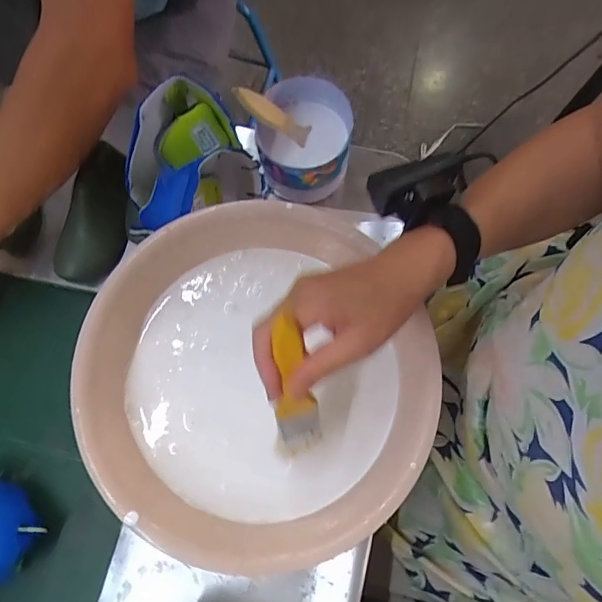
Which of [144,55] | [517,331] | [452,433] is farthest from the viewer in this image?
[144,55]

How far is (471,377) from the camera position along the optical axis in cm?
46.5

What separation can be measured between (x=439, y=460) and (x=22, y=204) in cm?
52.5

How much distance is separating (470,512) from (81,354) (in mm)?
417

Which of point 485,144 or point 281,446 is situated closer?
point 281,446

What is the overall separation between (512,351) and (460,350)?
0.217 metres

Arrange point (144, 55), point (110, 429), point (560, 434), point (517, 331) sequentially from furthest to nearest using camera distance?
point (144, 55) > point (110, 429) > point (517, 331) > point (560, 434)

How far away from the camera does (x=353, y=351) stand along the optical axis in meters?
0.322

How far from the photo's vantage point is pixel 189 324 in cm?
47.1

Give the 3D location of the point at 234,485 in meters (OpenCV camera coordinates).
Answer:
(-0.061, 0.168, 0.431)

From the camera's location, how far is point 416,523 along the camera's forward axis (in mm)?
543

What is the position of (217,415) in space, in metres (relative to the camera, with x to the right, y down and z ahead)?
(-0.080, 0.110, 0.452)

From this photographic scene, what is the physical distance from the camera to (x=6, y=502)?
0.484 m

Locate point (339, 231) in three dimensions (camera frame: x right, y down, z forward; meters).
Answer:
(0.035, -0.064, 0.436)

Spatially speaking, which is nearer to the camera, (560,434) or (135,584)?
(560,434)

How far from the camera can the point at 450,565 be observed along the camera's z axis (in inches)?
20.41

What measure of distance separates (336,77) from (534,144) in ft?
4.924

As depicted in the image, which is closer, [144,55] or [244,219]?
[244,219]

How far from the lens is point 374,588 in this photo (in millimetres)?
562

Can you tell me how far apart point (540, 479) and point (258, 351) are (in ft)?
0.656

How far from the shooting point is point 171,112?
0.520m

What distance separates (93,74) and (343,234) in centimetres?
27.6

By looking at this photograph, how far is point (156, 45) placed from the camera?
2.482ft
